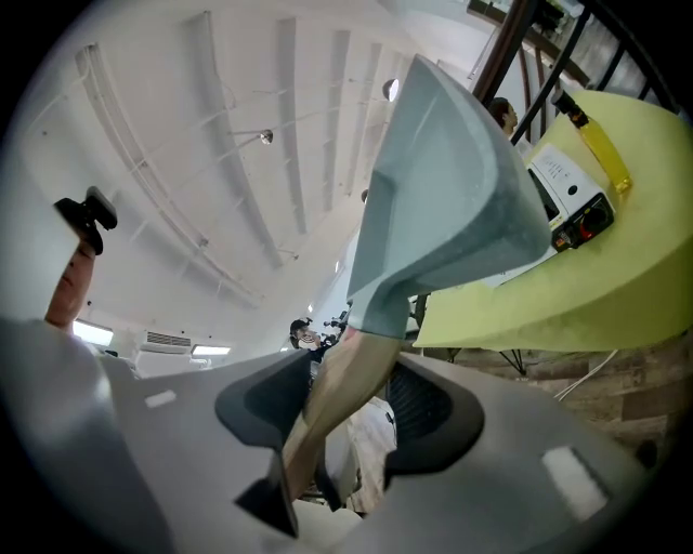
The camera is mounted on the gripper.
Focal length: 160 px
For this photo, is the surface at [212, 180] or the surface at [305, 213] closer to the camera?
the surface at [212, 180]

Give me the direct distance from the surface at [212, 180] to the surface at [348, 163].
around 4.76 m

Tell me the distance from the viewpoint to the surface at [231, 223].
around 2.63 m

